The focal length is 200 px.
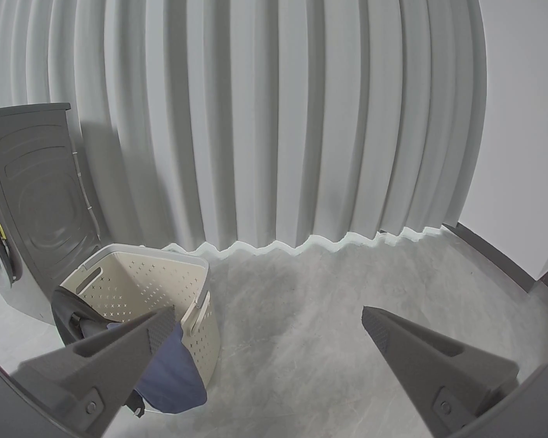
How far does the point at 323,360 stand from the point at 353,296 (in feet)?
1.045

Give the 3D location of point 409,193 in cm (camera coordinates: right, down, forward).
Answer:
(77.8, -13.8, 103.7)

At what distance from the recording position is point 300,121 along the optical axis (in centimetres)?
80.5

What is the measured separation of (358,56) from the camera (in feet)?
2.219

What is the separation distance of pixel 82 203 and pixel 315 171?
107.9 cm

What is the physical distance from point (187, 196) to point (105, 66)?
0.770m

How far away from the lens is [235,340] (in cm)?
63.3

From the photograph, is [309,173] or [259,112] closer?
[259,112]

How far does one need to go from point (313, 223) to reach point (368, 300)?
506mm

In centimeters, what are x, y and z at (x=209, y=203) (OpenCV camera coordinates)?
(-31.1, -7.3, 94.3)

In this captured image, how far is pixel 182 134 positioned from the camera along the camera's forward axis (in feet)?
2.588

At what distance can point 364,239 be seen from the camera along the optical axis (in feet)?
3.878

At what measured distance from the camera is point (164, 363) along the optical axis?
0.915ft

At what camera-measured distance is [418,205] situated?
1119 mm

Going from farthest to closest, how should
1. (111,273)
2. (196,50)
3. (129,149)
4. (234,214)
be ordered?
(234,214) → (129,149) → (196,50) → (111,273)

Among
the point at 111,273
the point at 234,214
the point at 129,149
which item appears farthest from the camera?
the point at 234,214

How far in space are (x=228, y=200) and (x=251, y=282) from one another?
0.405m

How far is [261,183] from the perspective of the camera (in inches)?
36.39

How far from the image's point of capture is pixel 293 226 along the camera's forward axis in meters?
1.043

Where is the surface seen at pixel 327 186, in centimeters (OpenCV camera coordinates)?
(27.7, -16.4, 101.2)

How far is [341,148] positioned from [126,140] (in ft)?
3.242

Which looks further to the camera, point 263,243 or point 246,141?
point 263,243

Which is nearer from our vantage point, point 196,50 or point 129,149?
point 196,50
